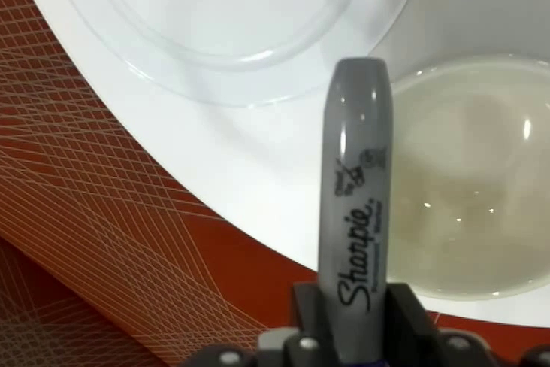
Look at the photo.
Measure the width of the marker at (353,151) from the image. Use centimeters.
1.9 centimeters

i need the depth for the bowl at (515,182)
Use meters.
0.283 meters

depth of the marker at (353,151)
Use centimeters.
15.1 centimeters

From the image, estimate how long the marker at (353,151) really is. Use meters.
0.087 meters

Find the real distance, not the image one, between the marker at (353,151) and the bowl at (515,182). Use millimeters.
172 millimeters

